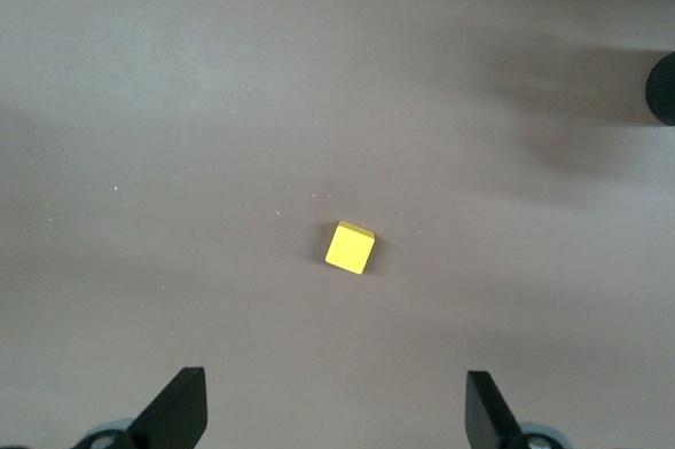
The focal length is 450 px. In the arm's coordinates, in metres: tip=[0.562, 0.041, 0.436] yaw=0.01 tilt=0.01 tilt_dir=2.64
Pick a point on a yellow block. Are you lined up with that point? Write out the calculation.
Yellow block: pixel (352, 242)
Where the gripper would land: (360, 233)
Offset right in the picture: about -0.010 m
Offset up in the picture: about -0.011 m
Picture right, in the arm's axes = (cos(yaw), sin(yaw)) = (cos(0.01), sin(0.01)) = (1.000, 0.010)
Picture up, in the arm's axes = (-sin(yaw), cos(yaw)) = (-0.010, 1.000)
Move = offset right * picture right + offset up * picture up = -0.010 * (1.000, 0.010) + (-0.011) * (-0.010, 1.000) = (-0.010, -0.011) m
Goal = tip + move = (0.562, 0.041) + (-0.010, -0.011) = (0.552, 0.030) m
Length of the move = sqrt((-0.010)^2 + (-0.011)^2) = 0.015 m
Lined up (within 0.02 m)? 0.015 < 0.02, so yes
